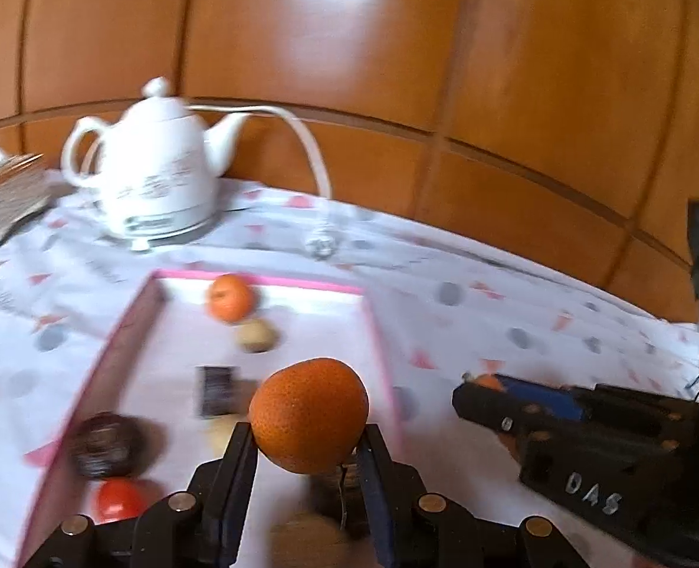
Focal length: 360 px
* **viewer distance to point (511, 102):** 43.5 centimeters
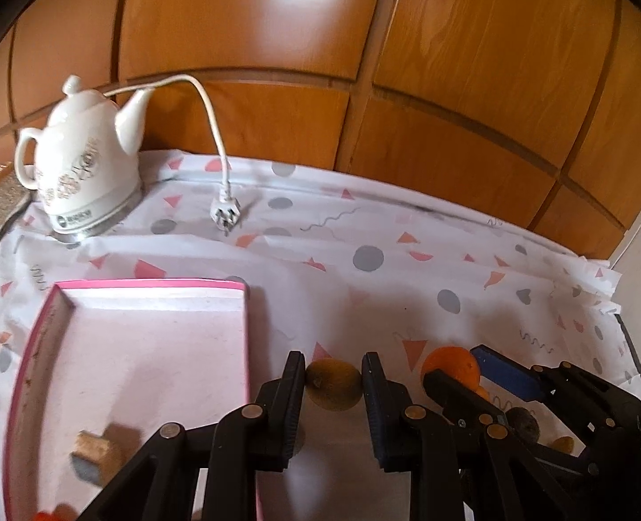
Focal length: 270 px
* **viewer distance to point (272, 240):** 26.1 centimeters
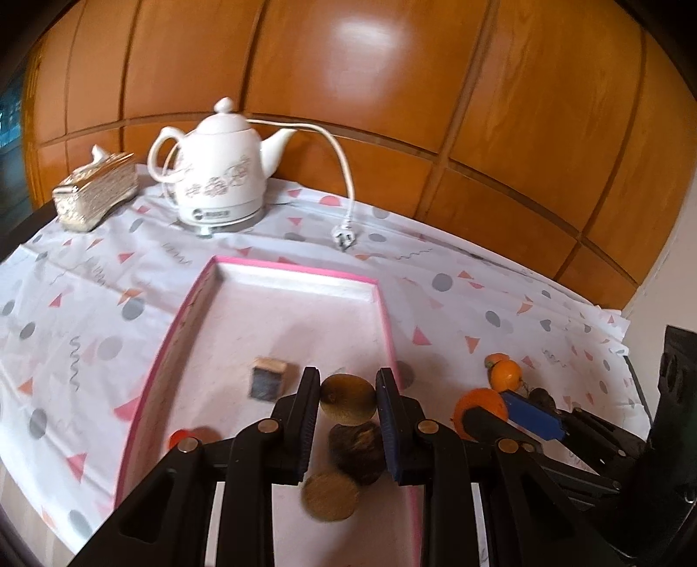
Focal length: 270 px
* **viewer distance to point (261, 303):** 26.9 centimeters
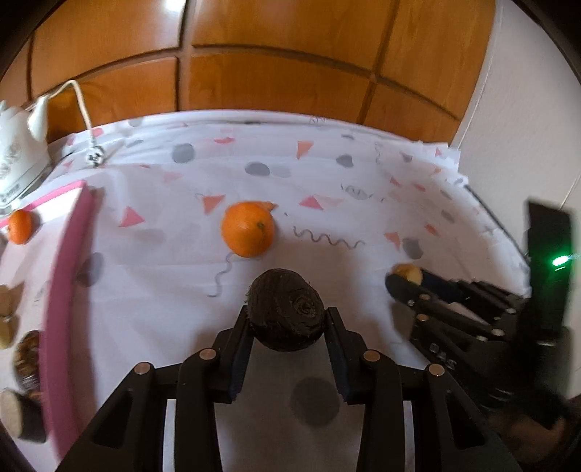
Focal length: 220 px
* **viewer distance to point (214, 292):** 14.3 centimeters
